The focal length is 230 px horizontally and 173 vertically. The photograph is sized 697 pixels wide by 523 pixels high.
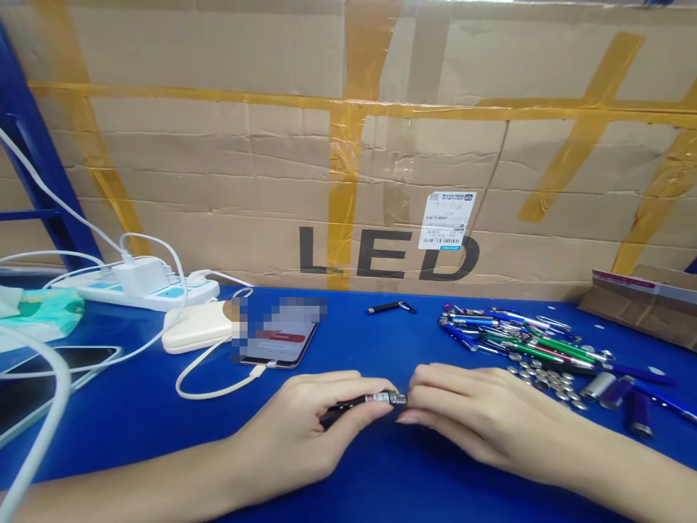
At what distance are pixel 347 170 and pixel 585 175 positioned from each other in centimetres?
36.1

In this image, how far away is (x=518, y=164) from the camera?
1.113 ft

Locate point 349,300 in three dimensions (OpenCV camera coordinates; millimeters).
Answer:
(2, 97, 428)

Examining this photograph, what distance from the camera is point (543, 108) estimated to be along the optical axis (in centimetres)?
31.8

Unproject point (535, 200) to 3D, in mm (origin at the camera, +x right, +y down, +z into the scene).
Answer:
(301, -129, 366)

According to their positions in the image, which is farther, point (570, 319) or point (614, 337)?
point (570, 319)

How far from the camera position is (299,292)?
0.45 metres

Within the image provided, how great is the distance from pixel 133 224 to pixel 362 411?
1.669 feet

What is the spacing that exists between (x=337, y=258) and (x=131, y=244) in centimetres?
38.8

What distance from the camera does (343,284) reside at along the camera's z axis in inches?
18.05

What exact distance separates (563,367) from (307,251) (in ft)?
1.35

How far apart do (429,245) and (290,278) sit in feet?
0.92

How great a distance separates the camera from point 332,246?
1.389 feet

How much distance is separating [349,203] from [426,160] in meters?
0.14

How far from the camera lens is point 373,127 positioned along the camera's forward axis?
332mm

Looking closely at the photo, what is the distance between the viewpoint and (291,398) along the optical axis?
14.3cm

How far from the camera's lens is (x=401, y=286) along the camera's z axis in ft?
1.49

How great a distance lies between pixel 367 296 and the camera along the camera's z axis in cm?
46.0

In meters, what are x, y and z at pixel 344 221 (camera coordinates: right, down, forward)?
(-0.007, -0.091, 0.400)
